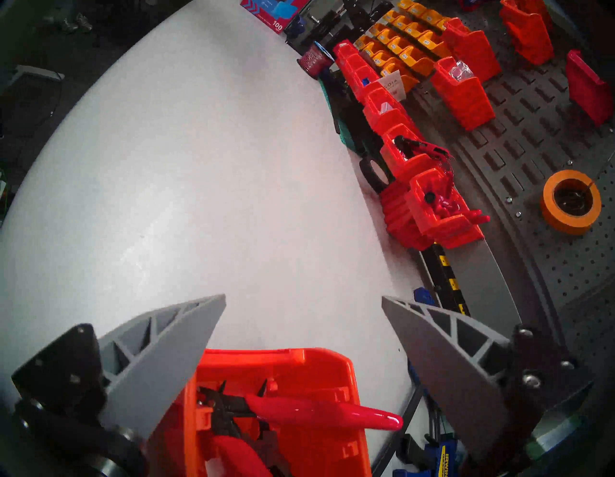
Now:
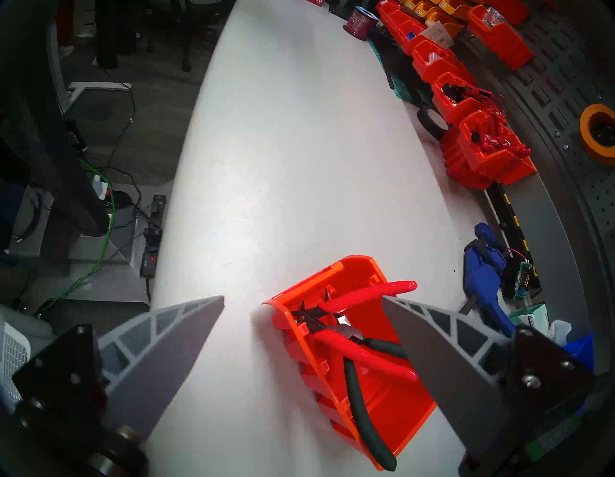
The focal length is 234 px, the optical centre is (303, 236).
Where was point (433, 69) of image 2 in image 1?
[385, 119]
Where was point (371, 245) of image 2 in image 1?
[307, 327]
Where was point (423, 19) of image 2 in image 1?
[379, 69]
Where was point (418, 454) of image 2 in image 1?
out of view
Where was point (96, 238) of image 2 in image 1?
out of view
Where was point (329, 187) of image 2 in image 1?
[256, 238]
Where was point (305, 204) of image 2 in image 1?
[214, 265]
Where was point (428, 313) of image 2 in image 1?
on the gripper
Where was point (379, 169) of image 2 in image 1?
[321, 219]
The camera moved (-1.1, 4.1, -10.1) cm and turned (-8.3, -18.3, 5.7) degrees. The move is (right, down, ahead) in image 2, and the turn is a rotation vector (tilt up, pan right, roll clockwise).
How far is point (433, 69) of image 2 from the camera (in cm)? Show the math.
Same point in image 1: (385, 119)
Lens distortion: too large to triangulate
Depth by eye ≈ 48.3 cm
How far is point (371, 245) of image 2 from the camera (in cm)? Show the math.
Same point in image 1: (307, 327)
Lens distortion: small
Corrected for the turn = (307, 327) rotated by (8.3, 18.3, -5.7) degrees = (391, 289)
Parallax in y = 289 - 245 = 44 px
Pixels from centre = 289 - 236 = 53 px
Depth = (focal length · move down - pixels from centre · move ahead) / parallax = (234 · 4.1 - 53 · (-10.1)) / 44 = (959.4 - (-535.3)) / 44 = 1494.7 / 44 = 34.0 cm
